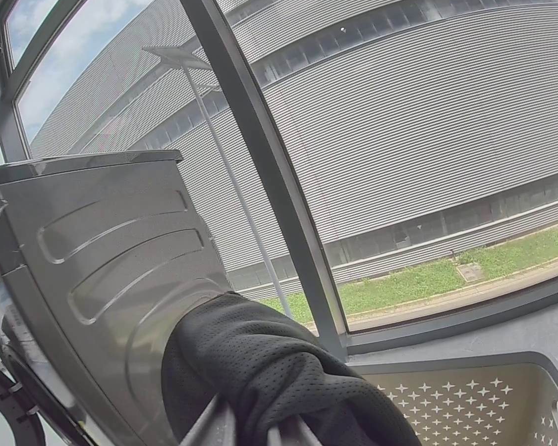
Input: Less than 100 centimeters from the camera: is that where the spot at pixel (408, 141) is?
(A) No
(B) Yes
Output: (B) Yes
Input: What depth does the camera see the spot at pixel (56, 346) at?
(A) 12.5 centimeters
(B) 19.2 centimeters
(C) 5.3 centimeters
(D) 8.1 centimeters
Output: (B) 19.2 centimeters
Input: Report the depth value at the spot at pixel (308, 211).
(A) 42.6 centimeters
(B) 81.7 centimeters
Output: (B) 81.7 centimeters
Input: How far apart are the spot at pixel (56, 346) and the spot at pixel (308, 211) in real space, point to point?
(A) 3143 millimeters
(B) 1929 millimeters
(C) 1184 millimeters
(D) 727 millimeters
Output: (D) 727 millimeters
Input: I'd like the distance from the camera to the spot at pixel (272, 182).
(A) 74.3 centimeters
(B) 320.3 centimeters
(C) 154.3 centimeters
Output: (A) 74.3 centimeters
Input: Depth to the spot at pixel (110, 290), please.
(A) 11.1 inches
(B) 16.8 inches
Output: (A) 11.1 inches
